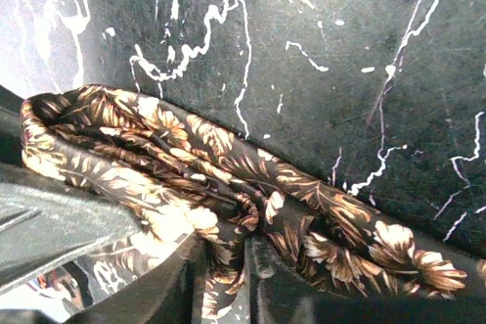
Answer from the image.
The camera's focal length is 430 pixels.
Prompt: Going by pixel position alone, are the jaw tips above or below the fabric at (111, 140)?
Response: Below.

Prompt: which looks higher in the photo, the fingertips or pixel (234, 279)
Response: The fingertips.

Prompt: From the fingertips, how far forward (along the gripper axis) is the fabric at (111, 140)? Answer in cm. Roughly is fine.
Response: Approximately 3 centimetres.

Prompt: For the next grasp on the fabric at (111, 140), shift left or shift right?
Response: Left.

